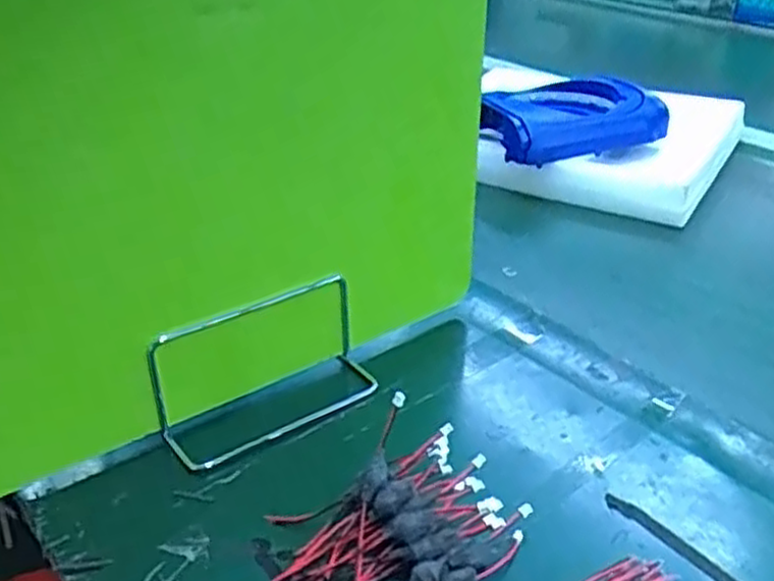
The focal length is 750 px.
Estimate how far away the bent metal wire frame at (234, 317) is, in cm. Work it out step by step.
Endpoints: (156, 412), (351, 344)
True size ≈ 14.3 cm
Apparent size = √((351 − 156)² + (412 − 344)²) = 207 px
Depth = focal length × true size / apparent size = 750 × 14.3 / 207 = 51.8 cm
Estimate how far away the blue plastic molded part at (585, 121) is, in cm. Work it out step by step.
Endpoints: (481, 130), (664, 102)
True size ≈ 21.3 cm
Apparent size = √((664 − 481)² + (130 − 102)²) = 185 px
Depth = focal length × true size / apparent size = 750 × 21.3 / 185 = 86.4 cm
